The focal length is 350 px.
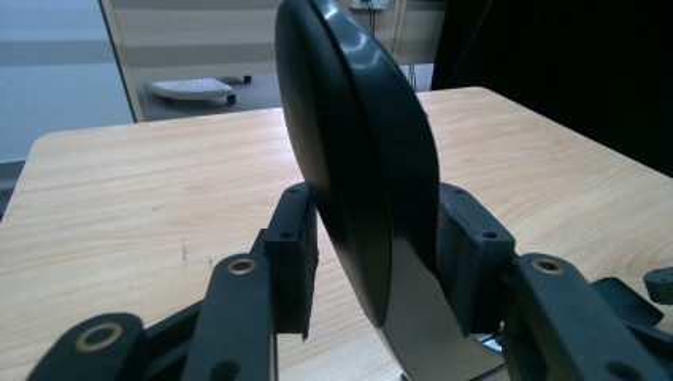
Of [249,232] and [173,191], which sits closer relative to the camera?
[249,232]

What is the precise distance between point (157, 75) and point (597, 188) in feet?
4.714

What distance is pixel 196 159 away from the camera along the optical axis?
0.434 meters

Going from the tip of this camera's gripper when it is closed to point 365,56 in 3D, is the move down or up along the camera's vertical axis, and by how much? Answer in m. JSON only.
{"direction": "up", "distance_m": 0.034}

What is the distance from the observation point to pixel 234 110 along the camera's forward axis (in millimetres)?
1885

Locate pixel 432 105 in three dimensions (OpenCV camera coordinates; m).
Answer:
(0.181, -0.160, 0.651)

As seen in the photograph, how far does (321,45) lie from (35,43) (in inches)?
56.41

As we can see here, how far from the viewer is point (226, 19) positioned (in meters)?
1.342

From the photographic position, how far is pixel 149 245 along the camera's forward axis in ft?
1.037

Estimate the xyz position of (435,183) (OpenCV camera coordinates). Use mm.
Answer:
(21, -1, 75)

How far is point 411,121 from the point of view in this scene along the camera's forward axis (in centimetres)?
7.0

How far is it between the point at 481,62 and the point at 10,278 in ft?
5.176

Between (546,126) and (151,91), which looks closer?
(546,126)

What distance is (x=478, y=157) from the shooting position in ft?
1.638

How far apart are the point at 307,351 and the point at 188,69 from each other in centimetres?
141.4

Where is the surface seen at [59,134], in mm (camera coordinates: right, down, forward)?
(-369, -75, 455)

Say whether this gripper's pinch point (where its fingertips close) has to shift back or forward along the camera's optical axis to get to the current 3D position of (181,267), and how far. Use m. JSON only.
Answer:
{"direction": "forward", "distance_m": 0.185}

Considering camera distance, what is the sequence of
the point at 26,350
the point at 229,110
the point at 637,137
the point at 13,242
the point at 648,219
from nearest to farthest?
the point at 26,350
the point at 13,242
the point at 648,219
the point at 637,137
the point at 229,110

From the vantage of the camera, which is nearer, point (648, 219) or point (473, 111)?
point (648, 219)

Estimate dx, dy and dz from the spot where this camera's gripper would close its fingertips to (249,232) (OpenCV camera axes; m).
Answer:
(-0.095, 0.034, 0.226)

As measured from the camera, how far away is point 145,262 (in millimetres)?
299

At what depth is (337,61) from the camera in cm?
6.7

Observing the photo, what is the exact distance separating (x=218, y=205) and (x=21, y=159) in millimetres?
1333

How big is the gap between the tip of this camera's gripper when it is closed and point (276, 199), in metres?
0.282

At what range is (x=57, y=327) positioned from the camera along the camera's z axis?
0.247 metres

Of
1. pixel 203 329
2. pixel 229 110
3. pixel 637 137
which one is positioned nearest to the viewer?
pixel 203 329

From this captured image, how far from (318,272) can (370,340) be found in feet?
0.249
